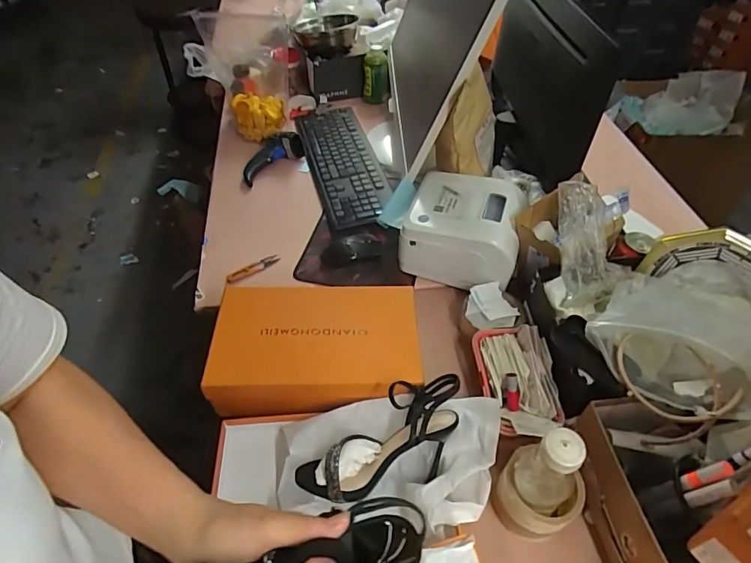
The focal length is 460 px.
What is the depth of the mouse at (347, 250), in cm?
85.6
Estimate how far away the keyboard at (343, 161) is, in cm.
101.6
